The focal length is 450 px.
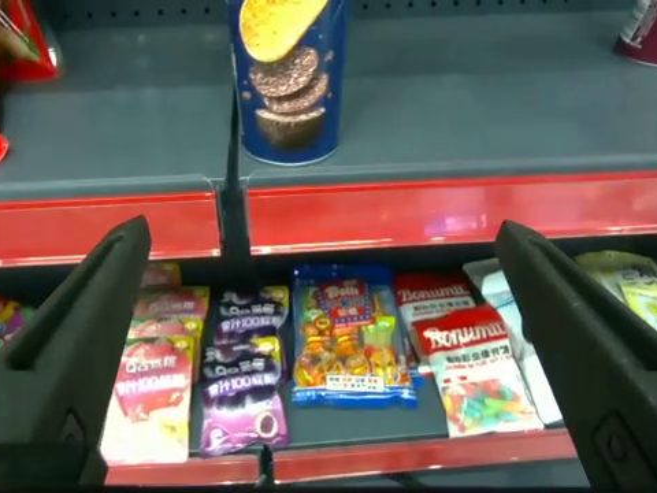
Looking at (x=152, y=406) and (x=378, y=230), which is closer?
(x=378, y=230)

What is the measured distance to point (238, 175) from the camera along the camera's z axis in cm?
28.0

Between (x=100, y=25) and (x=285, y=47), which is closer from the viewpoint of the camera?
(x=285, y=47)

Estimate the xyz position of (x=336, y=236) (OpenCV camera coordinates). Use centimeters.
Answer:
(0.4, -0.6, 28.1)

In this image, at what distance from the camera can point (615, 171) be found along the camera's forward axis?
294 millimetres

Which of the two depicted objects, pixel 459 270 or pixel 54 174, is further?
pixel 459 270

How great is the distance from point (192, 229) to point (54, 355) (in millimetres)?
198

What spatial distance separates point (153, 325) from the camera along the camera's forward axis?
638 millimetres

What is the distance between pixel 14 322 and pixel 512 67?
73.5 cm

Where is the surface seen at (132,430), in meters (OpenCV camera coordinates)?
(-0.249, 0.234, 0.546)

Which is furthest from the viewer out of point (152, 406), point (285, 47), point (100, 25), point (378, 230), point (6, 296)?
point (6, 296)

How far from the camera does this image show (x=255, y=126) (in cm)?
27.2

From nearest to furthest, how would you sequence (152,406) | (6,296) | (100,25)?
(100,25) < (152,406) < (6,296)

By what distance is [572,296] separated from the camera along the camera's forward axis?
0.319 feet

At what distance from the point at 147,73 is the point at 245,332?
0.391 meters

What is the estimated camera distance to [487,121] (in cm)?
33.3

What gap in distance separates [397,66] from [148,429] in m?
0.507

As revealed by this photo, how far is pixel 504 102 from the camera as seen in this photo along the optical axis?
357mm

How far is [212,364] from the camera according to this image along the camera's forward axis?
618 millimetres

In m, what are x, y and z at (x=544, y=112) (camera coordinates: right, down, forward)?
(0.158, -0.098, 0.344)

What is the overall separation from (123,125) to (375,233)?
196mm

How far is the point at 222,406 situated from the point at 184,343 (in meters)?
0.104

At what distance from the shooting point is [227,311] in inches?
26.82
